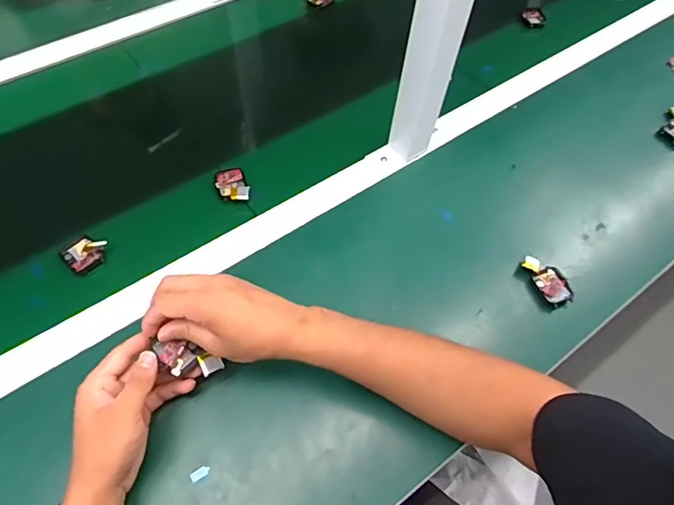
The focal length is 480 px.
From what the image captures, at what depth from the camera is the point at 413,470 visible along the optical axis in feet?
1.455

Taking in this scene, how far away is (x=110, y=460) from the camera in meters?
0.376

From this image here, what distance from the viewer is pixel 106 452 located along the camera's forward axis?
37.5cm

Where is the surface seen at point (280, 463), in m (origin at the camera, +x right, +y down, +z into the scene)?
(-0.053, 0.195, 0.445)

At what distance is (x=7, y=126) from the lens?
0.717 m

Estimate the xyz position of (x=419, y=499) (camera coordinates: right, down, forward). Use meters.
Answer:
(0.104, 0.311, 0.607)

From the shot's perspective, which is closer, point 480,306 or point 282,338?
point 282,338

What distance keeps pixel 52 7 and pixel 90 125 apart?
29.7 cm

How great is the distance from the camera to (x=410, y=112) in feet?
1.872

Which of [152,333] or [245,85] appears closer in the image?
[152,333]

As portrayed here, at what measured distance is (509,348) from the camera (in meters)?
0.527

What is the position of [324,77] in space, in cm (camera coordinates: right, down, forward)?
(-2.6, -38.1, 105.0)

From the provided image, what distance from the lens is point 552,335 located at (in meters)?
0.533

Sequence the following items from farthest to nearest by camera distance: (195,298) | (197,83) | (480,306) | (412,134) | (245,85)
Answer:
1. (197,83)
2. (245,85)
3. (412,134)
4. (480,306)
5. (195,298)

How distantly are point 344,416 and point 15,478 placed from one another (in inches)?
12.75

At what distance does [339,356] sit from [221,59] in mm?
853

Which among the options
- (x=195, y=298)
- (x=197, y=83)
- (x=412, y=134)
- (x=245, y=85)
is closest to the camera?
(x=195, y=298)

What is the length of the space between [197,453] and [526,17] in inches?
31.12

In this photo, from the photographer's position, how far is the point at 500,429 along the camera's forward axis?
0.406 m

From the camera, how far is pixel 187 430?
0.456 meters

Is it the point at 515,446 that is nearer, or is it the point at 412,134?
the point at 515,446

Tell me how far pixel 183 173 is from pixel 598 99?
87.3 centimetres

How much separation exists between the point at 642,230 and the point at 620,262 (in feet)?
0.183
